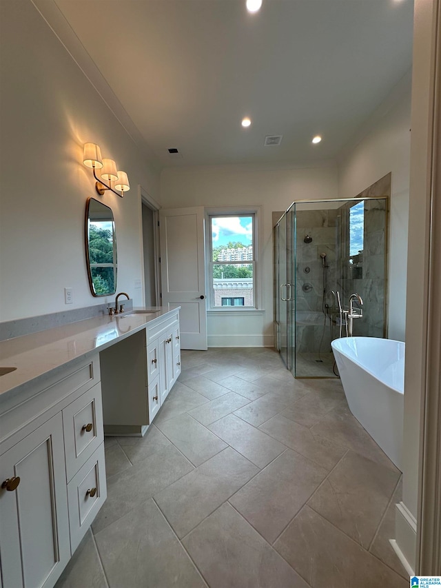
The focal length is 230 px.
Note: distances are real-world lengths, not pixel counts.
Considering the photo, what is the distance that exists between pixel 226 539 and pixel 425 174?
1.69 m

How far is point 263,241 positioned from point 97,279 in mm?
2677

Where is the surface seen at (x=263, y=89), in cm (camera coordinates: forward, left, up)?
(219, -41, 195)

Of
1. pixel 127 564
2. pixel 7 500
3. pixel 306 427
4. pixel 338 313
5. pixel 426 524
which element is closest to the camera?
pixel 7 500

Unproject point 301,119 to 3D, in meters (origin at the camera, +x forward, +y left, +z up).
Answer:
(2.62, -0.93, 2.00)

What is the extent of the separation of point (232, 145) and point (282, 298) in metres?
2.27

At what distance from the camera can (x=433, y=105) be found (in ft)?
2.49

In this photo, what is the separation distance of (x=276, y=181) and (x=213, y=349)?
2965 millimetres

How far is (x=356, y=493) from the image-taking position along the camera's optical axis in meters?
1.25

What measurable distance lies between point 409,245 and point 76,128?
7.63ft

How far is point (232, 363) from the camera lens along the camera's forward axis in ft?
10.5

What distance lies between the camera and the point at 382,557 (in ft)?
3.16

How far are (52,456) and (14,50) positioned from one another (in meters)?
2.01

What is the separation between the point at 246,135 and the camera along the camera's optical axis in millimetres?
2898

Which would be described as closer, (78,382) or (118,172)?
(78,382)

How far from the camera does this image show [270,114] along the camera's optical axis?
2.51 metres

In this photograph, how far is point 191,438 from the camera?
1701 mm

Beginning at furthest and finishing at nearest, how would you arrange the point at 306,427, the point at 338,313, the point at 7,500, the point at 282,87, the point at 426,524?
the point at 338,313, the point at 282,87, the point at 306,427, the point at 426,524, the point at 7,500

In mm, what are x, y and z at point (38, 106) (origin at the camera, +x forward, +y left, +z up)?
(1396, 1114, 1146)

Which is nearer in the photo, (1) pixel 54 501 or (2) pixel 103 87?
(1) pixel 54 501

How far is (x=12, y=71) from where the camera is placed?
1.23 metres

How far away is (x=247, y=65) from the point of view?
192cm
